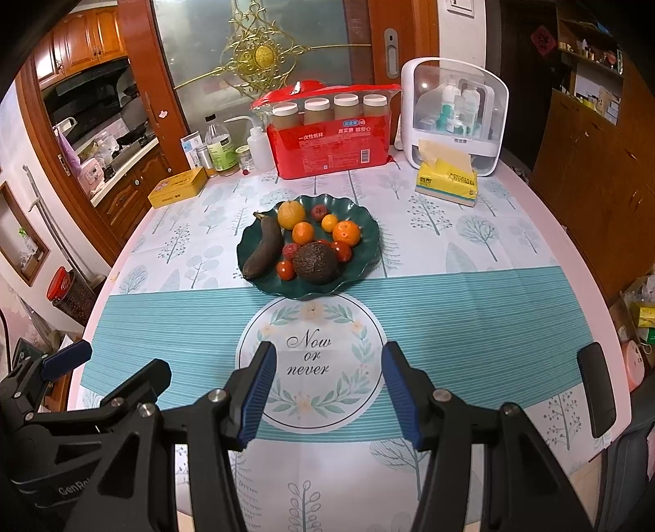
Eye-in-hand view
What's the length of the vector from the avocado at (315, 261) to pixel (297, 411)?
~19.4 cm

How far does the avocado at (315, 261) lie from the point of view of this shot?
~33.3 cm

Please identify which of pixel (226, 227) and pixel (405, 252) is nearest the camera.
pixel (405, 252)

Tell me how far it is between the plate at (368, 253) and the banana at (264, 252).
~16.3 cm

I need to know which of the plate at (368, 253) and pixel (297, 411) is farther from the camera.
the plate at (368, 253)

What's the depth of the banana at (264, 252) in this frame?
~38.8 cm

